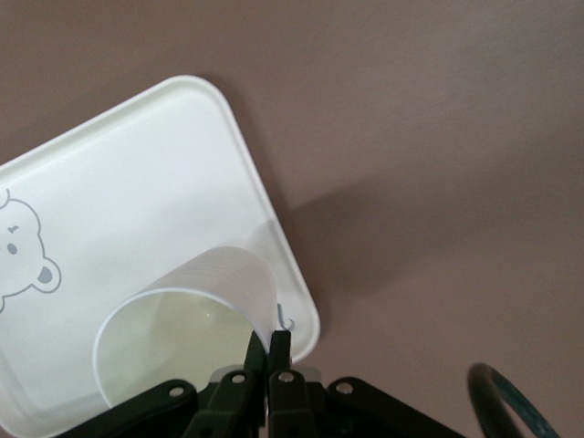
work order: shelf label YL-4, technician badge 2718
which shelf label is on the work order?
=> the shelf label is YL-4.
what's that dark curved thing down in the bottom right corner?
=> a black cable or tube
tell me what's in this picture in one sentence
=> a black gripper is at the rim of a tilted, see-through whitish cup over a white tray with a cartoon bear on it, all on a brown surface.
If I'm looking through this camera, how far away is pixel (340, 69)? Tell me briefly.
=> I'd estimate 23.4 cm.
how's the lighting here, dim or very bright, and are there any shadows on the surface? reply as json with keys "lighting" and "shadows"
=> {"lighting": "dim", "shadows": true}
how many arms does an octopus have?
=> an octopus has eight arms.
